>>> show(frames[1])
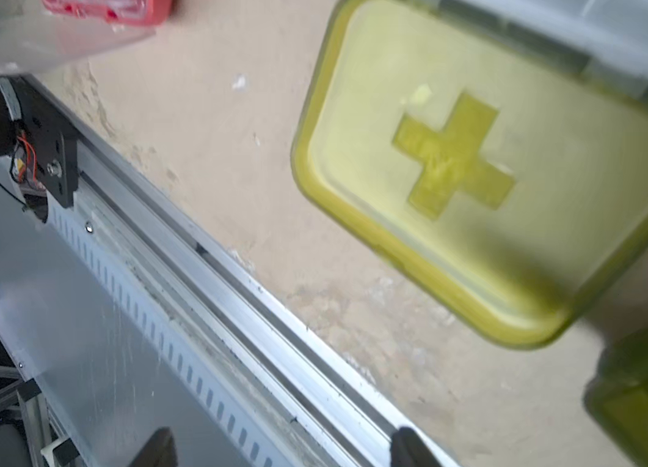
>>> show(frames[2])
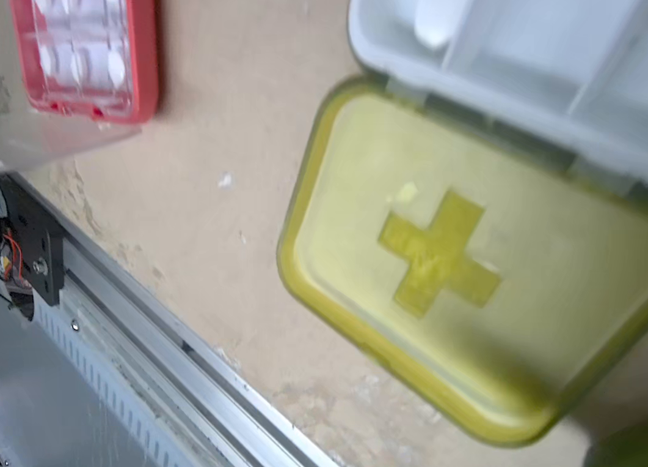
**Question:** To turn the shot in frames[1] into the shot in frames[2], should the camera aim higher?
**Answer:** yes

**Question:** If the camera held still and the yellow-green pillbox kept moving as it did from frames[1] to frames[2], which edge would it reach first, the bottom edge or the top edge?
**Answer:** the bottom edge

